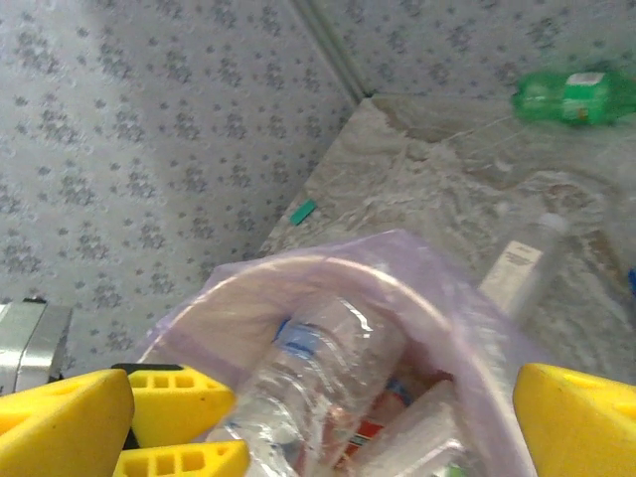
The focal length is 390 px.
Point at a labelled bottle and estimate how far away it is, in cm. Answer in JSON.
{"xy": [522, 267], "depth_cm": 39.3}
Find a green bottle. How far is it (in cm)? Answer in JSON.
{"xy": [579, 98], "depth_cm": 45.8}
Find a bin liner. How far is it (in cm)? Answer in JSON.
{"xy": [217, 333], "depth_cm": 27.2}
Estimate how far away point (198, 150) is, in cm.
63.6
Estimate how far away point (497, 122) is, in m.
0.573
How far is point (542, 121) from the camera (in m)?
0.531
